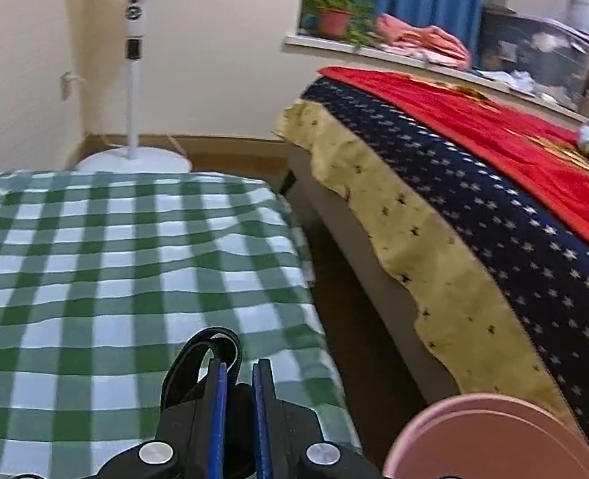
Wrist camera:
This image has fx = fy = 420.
[INFO] distance from camera to pixel (x=553, y=239): 15 inches.
[INFO] camera range to pixel (x=548, y=112): 74 inches.
[INFO] farther of pixel (x=23, y=249) and pixel (x=277, y=18): Pixel (x=277, y=18).
[INFO] range pixel (x=23, y=249) to pixel (x=198, y=310): 9 inches.
[INFO] depth difference (pixel (x=344, y=207) farther than pixel (x=293, y=290)): 19 inches.
[INFO] pixel (x=198, y=310) camera range: 13 inches.
[INFO] line length pixel (x=553, y=239) to pixel (x=277, y=18): 53 inches.
[INFO] straight-line distance pixel (x=293, y=290) to pixel (x=344, y=207): 20 inches.
